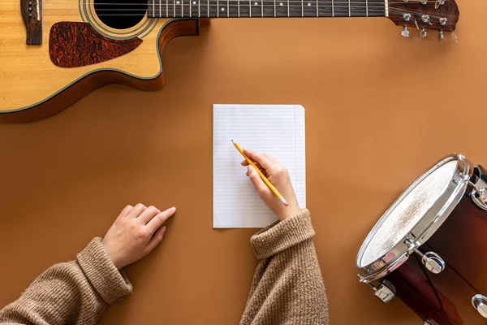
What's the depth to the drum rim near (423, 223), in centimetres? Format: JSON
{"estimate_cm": 100.1}
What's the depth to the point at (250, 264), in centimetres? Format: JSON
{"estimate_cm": 121.9}
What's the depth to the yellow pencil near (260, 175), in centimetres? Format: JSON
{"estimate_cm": 117.6}
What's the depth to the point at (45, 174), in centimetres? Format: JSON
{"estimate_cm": 121.9}
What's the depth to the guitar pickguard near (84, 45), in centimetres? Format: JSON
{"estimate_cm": 112.5}
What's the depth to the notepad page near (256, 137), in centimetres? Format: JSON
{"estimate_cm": 123.1}
